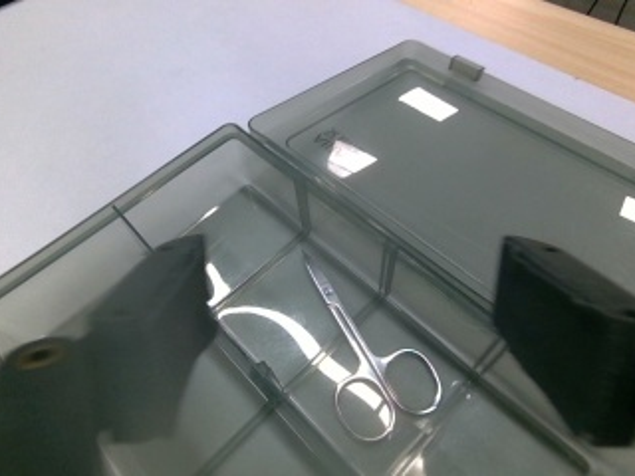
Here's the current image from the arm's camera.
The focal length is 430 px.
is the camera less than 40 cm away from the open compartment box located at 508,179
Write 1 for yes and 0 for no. 1
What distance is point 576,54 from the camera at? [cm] 30.1 cm
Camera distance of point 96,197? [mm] 233 mm
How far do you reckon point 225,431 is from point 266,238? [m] 0.087 m
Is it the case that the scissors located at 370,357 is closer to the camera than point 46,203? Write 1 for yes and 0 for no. 1
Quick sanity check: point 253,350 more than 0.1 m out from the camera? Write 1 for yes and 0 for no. 1
